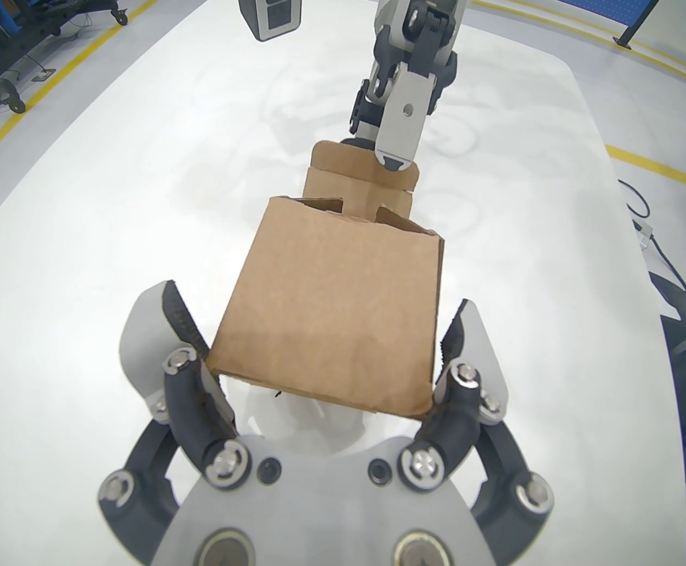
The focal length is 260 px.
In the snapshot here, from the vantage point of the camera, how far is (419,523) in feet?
0.163

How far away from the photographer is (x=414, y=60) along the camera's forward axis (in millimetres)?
130

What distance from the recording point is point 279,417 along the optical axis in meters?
0.150

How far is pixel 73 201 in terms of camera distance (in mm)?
194

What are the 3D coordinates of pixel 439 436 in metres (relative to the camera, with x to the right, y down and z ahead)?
(0.025, 0.040, 0.067)

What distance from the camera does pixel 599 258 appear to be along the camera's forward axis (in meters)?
0.240

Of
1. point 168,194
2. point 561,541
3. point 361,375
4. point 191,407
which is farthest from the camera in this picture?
point 168,194

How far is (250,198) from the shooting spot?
21.7 centimetres

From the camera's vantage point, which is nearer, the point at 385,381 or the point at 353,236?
the point at 385,381

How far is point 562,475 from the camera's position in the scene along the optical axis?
15.6 cm

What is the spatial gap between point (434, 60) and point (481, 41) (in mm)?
415

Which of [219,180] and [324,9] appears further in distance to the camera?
[324,9]

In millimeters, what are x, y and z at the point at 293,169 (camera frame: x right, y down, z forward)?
(-45, -104, 236)

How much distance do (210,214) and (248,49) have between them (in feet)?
0.868

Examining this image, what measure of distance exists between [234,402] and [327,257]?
11.0cm

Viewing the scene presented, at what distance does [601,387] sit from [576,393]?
0.082ft

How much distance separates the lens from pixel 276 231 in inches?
4.32

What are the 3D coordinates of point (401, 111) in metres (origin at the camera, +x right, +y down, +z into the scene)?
(0.031, -0.089, 0.136)

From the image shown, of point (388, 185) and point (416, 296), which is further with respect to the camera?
point (388, 185)

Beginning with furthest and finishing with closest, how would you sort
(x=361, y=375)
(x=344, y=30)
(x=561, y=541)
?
1. (x=344, y=30)
2. (x=561, y=541)
3. (x=361, y=375)

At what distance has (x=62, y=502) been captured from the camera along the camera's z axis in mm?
113

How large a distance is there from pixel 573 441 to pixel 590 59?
291.4cm

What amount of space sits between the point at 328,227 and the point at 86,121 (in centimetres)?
31.8
